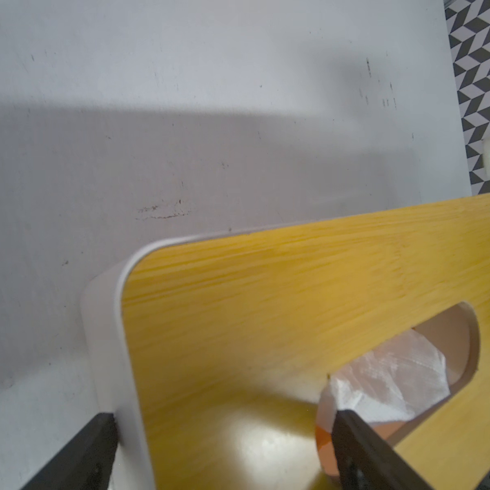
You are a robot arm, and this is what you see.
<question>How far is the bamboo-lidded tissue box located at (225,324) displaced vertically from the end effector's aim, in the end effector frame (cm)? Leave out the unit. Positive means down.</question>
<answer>-4.1</answer>
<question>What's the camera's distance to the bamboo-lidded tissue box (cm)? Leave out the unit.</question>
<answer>7.4</answer>
